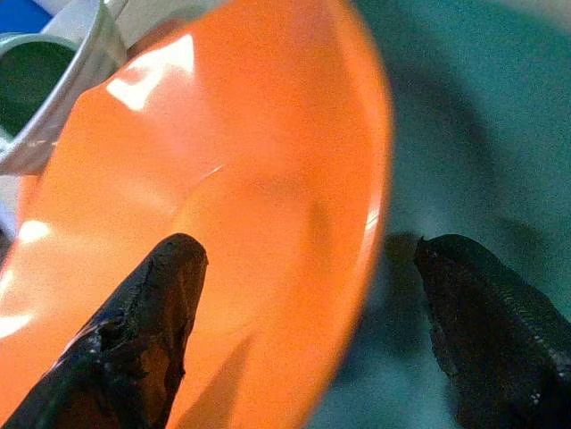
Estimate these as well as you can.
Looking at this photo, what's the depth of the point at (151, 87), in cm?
18.9 cm
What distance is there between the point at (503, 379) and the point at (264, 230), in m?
0.092 m
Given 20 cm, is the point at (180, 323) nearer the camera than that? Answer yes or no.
yes
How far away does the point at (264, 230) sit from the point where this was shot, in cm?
14.2 cm
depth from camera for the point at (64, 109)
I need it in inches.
8.5 in
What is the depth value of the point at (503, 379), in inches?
2.7 in
